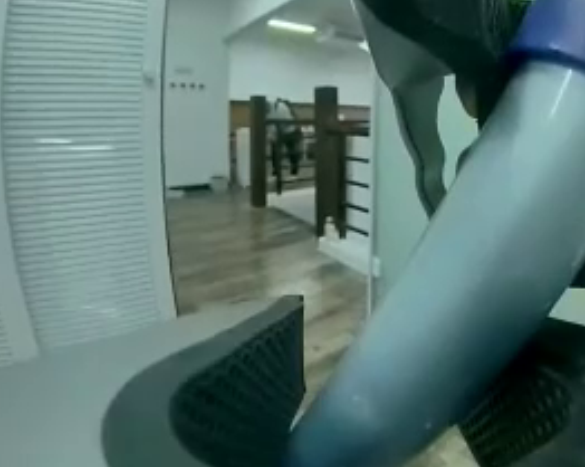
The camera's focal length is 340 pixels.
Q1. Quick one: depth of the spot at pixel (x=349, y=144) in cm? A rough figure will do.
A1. About 264 centimetres

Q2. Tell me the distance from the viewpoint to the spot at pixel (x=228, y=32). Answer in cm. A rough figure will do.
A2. About 405 centimetres

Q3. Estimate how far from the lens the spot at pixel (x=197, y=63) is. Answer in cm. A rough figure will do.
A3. About 429 centimetres

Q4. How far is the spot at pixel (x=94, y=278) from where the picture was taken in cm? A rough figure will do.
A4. About 106 centimetres

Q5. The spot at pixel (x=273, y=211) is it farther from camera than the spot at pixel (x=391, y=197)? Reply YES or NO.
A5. YES

